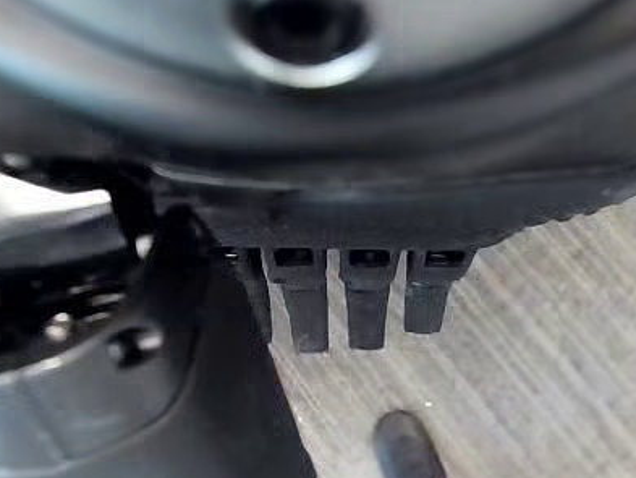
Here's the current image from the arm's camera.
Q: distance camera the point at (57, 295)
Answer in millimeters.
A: I'd say 65 millimeters.
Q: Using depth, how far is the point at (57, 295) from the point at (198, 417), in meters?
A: Straight line: 0.024 meters.
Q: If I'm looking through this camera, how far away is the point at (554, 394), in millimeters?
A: I'd estimate 534 millimeters.
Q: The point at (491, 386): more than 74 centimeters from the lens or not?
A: No.
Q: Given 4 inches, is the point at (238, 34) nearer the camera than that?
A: Yes.
